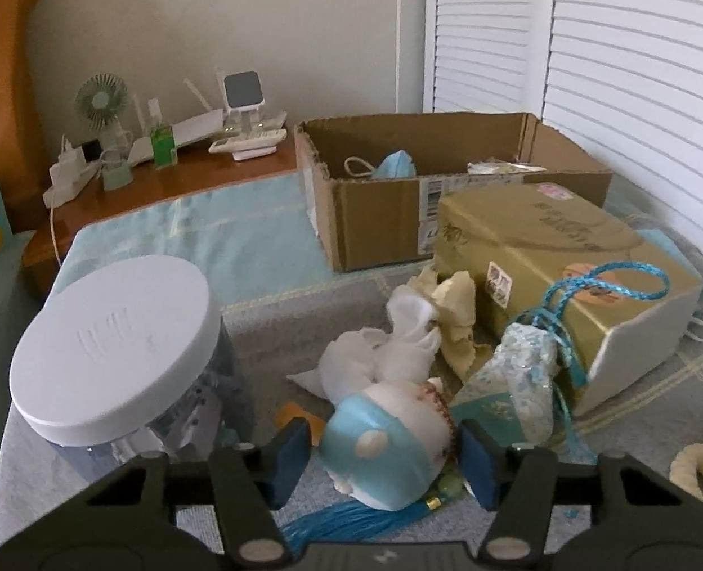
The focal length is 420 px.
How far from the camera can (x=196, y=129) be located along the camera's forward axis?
2.489ft

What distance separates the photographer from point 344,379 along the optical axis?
17.5 cm

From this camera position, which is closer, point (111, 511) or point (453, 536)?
point (111, 511)

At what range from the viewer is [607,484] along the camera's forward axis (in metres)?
0.068

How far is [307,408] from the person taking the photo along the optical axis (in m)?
0.194

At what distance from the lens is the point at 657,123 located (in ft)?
1.080

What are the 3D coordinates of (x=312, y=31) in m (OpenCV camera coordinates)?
(-0.097, -0.567, 0.809)

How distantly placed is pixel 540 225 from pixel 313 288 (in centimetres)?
14.4

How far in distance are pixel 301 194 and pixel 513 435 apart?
29.4 centimetres

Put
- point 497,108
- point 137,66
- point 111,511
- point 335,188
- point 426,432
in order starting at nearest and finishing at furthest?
1. point 111,511
2. point 426,432
3. point 335,188
4. point 497,108
5. point 137,66

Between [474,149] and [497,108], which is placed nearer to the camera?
[474,149]

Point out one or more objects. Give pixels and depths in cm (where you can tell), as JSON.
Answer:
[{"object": "glossy gold box", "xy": [559, 254], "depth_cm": 17.9}, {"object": "round plush toy", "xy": [387, 451], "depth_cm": 12.8}, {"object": "white-lidded clear jar", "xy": [114, 350]}, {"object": "open cardboard carton", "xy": [390, 215], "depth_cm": 25.9}, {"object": "glittery pouch", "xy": [519, 389], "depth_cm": 16.0}]

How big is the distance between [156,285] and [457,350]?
14.5 cm

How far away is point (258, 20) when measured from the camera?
763 millimetres

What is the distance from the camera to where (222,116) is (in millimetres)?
779

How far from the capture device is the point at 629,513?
2.15 inches

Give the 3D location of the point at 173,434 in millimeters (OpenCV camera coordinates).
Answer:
(-67, 53, 139)

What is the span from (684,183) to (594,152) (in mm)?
138
